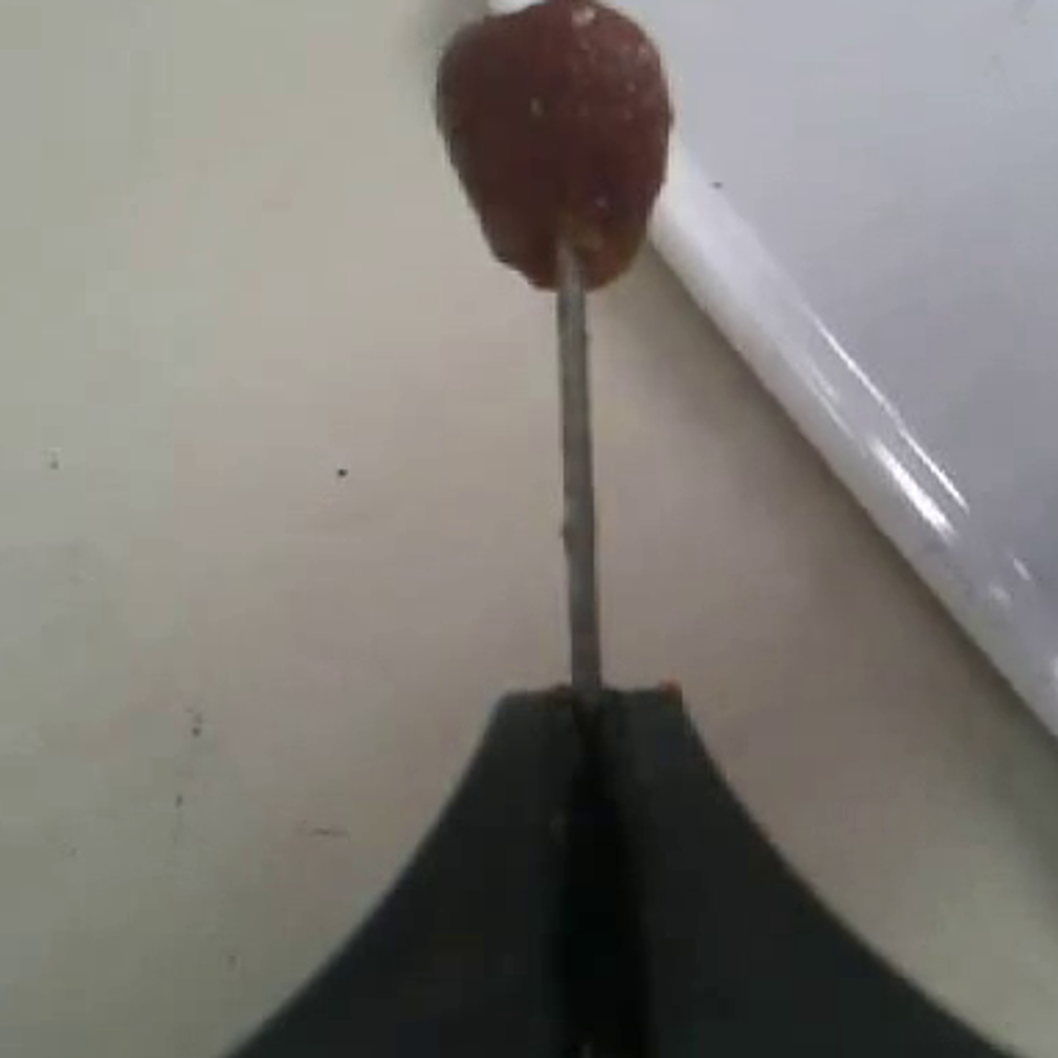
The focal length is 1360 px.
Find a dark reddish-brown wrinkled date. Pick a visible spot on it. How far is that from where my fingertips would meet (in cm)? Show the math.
Where the fingertips would meet: pixel (585, 793), depth ≈ 12.0 cm
Dark reddish-brown wrinkled date: pixel (551, 89), depth ≈ 10.9 cm
Forward = object depth - fingertip depth = 10.9 - 12.0 = -1.1 cm
Right of the fingertips ≈ -0.3 cm
Down from the fingertips ≈ -5.9 cm
Total distance = √(forward² + right² + down²) = √((-1.1)² + (-0.3)² + (-5.9)²) = 6.0 cm
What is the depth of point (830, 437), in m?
0.250
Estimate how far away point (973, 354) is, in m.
0.260
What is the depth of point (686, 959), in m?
0.076
